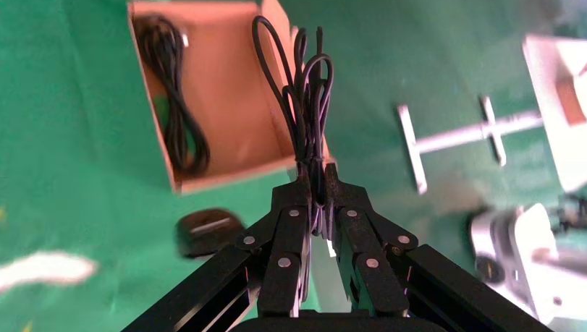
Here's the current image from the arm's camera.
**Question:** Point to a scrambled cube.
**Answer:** not found

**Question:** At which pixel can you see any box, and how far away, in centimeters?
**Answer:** (225, 99), 47.7 cm

